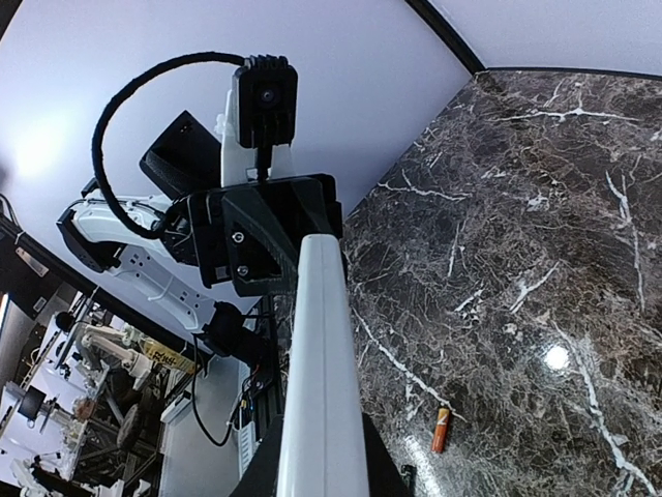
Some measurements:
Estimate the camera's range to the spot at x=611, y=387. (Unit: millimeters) 194 mm
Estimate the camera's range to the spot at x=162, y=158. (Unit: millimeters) 256 mm
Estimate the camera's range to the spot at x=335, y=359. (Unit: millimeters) 80 mm
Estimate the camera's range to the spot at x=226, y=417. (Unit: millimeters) 644 mm
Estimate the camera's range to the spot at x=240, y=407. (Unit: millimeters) 618 mm
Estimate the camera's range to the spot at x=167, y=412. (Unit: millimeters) 866 mm
